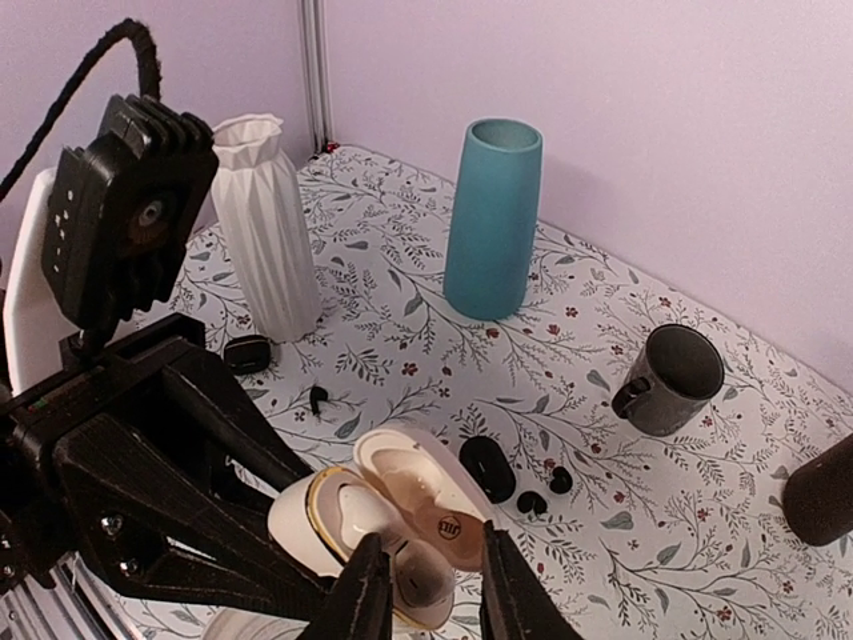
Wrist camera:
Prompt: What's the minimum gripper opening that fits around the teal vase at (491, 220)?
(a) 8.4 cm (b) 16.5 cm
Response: (a)

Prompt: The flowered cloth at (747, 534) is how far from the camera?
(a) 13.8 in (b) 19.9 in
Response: (a)

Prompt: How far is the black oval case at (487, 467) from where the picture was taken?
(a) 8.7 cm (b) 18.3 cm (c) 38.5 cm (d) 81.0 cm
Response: (c)

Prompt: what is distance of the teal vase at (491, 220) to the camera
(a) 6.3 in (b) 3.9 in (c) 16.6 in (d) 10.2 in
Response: (c)

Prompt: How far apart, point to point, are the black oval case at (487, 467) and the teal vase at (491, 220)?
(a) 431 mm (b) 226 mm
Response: (b)

